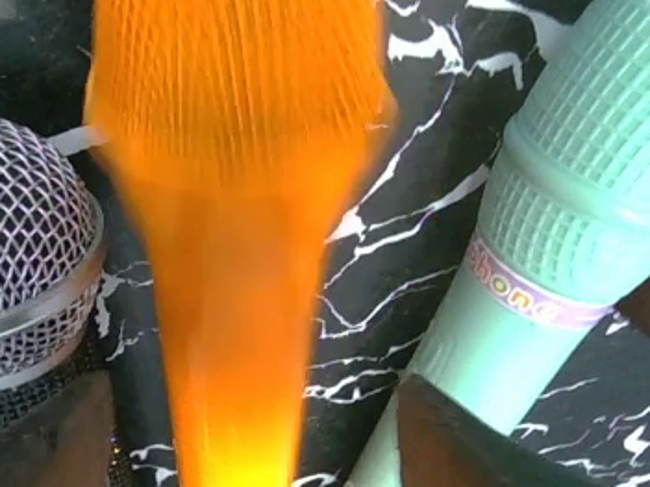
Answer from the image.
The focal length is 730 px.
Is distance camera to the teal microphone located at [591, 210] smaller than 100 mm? No.
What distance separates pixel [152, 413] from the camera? Around 213 mm.
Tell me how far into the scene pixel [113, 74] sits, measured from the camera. Around 111 mm.
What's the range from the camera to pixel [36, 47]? Around 145 mm.
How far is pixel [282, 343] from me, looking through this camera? Around 139 mm.
